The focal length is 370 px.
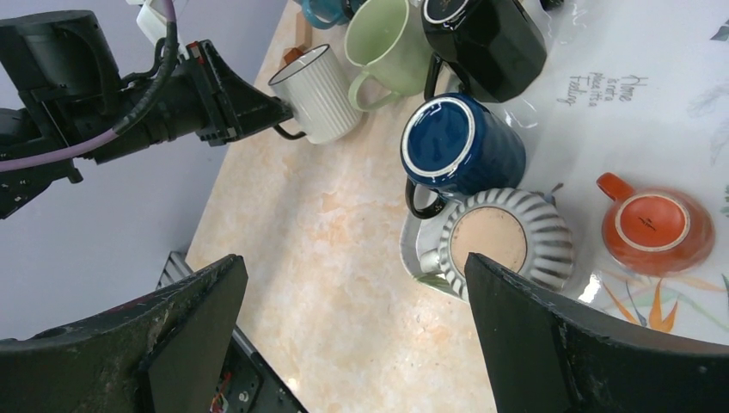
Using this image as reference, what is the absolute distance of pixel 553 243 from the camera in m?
0.26

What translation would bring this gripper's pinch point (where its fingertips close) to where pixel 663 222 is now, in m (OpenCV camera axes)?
(0.190, -0.012, 0.080)

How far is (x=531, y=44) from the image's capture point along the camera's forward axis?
0.33m

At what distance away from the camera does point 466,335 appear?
0.35 metres

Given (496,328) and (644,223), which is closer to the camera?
(496,328)

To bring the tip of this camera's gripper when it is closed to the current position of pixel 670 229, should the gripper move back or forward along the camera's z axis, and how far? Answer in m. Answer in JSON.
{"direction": "forward", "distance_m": 0.077}

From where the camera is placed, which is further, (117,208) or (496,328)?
(117,208)

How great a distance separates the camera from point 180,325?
0.09 metres

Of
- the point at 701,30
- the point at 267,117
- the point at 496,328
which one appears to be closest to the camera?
the point at 496,328

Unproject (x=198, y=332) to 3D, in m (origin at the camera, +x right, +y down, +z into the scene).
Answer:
(-0.047, 0.035, 0.104)

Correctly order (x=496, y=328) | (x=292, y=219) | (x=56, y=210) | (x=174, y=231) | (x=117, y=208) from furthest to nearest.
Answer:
(x=174, y=231), (x=117, y=208), (x=56, y=210), (x=292, y=219), (x=496, y=328)

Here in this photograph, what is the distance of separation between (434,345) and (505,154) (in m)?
0.20

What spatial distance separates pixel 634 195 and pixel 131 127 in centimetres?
39.5

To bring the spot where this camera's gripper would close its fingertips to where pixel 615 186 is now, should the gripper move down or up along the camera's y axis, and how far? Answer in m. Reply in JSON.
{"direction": "up", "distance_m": 0.037}

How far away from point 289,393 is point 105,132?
1.219ft

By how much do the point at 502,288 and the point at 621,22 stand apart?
33.2 cm

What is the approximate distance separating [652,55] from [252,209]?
21.71 inches

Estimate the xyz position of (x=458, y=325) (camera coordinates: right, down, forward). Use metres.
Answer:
(0.091, 0.113, 0.360)

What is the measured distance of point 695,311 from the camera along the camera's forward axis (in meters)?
0.25

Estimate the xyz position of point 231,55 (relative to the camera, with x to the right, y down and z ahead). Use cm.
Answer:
(-26.0, -30.0, 72.2)

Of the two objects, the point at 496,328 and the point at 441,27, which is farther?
the point at 441,27

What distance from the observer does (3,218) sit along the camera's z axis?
29.8cm

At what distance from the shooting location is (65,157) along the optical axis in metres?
0.29

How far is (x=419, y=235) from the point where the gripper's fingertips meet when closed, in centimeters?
26.5

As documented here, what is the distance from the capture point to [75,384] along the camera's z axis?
0.06 m

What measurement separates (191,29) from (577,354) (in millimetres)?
771

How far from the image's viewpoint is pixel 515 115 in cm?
36.2
